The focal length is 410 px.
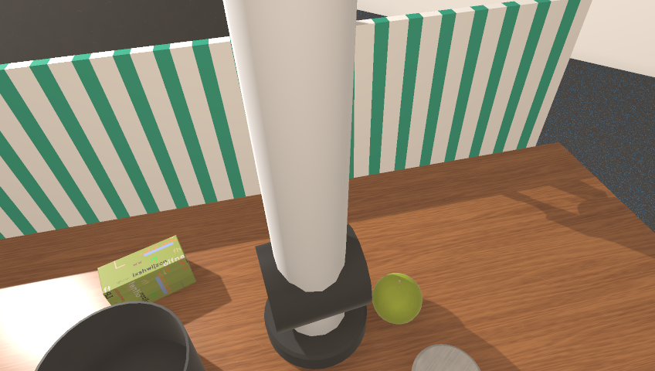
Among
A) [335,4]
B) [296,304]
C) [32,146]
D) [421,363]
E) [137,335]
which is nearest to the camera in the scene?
[335,4]

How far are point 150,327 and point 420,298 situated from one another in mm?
364

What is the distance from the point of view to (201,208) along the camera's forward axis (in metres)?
0.76

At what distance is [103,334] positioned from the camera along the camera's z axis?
522mm

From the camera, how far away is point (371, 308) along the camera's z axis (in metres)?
0.59

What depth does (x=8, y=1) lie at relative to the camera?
198.9 centimetres

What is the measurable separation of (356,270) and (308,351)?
0.14 m

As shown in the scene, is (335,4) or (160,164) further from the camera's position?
(160,164)

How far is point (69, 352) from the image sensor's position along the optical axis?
0.49 metres

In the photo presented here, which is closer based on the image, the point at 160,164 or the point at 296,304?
the point at 296,304

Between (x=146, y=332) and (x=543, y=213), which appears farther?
(x=543, y=213)

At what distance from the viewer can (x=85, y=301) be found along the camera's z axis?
621 millimetres

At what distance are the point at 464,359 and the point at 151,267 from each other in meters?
0.44

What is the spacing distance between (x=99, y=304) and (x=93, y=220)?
269 millimetres

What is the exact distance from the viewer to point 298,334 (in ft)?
1.75

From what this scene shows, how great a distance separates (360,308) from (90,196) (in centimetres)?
56.9

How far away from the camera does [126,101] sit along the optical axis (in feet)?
2.21

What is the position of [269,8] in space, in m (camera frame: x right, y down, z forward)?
(-0.031, -0.094, 0.217)

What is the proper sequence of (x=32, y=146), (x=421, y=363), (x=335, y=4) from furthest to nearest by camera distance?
1. (x=32, y=146)
2. (x=421, y=363)
3. (x=335, y=4)

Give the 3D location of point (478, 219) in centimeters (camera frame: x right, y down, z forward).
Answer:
(26.4, 5.9, 71.1)

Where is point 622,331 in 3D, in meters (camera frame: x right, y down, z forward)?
(0.402, 0.198, 0.555)

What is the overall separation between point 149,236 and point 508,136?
0.77m

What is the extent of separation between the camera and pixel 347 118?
0.30 meters
